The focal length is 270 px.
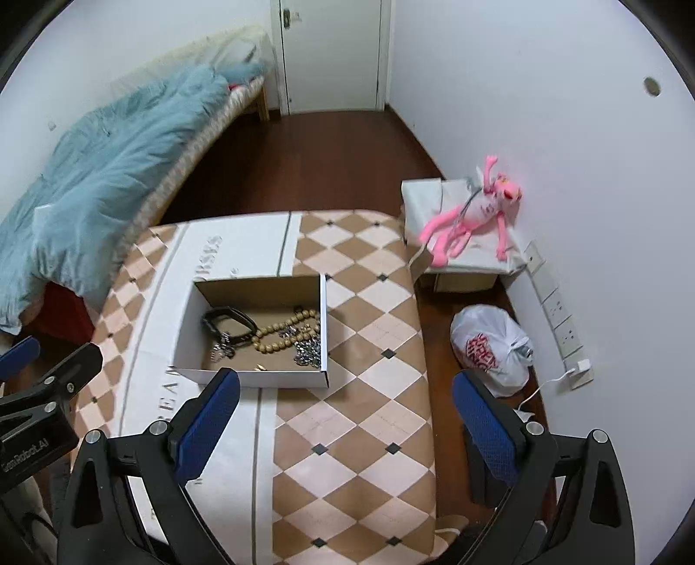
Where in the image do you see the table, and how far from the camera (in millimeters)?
[369,391], 308 millimeters

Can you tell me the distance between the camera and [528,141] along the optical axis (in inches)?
21.87

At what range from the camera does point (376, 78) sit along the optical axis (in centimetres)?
173.6

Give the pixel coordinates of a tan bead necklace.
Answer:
(282, 335)

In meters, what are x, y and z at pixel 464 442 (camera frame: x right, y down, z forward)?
(0.344, 0.423, 0.633)

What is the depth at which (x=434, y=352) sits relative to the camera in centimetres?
79.4

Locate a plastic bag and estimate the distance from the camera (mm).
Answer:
[491, 343], 615 mm

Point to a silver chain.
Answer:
(309, 350)

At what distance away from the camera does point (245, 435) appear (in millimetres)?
274

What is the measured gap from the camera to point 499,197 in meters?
0.67

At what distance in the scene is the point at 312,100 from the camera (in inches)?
74.45

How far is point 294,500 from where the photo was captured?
0.23 meters

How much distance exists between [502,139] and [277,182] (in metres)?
1.10

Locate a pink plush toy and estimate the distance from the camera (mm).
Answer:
(478, 213), 757 mm

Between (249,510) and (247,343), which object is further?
(247,343)

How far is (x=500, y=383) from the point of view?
0.62 meters

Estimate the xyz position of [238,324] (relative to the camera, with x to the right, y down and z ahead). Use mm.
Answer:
(-149, 40, 355)

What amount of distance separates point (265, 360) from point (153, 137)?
79.5 centimetres

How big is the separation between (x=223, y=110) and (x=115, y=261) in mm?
974

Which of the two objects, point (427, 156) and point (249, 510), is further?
point (427, 156)

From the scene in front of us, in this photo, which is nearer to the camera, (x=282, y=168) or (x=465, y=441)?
(x=465, y=441)

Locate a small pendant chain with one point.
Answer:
(222, 350)

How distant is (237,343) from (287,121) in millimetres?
2176
